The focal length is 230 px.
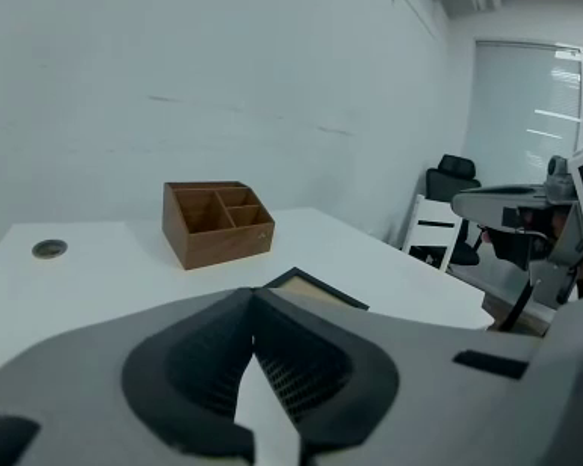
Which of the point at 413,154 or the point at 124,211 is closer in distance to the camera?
the point at 124,211

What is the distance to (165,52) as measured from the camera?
0.430 m

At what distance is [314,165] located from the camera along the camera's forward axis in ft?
3.368

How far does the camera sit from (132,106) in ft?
1.485

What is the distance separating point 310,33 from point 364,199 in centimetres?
96.6

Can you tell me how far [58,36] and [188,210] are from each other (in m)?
0.562

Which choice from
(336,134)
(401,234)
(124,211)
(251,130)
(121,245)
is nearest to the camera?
(121,245)

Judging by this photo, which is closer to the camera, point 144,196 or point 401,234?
point 144,196

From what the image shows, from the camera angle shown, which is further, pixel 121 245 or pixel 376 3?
pixel 376 3

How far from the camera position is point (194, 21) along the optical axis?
428 mm

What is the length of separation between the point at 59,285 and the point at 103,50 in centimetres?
56.2

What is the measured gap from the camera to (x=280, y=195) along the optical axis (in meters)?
0.977

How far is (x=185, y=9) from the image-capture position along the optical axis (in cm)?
39.2

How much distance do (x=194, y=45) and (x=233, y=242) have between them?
0.576 metres

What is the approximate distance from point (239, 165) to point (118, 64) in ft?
1.677

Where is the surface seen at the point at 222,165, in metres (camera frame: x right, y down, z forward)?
(-0.236, -0.231, 0.735)

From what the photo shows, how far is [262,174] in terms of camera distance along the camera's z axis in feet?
2.841

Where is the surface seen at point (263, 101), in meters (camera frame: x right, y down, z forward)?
(-0.089, -0.465, 0.715)

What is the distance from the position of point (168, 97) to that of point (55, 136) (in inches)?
13.23

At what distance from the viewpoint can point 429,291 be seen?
498 mm

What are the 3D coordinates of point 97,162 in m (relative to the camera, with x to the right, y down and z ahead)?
(-0.528, -0.172, 0.464)

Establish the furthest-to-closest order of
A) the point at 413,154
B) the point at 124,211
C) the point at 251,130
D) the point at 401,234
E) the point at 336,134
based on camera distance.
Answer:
the point at 401,234
the point at 413,154
the point at 336,134
the point at 251,130
the point at 124,211

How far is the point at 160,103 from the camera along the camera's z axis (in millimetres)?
501
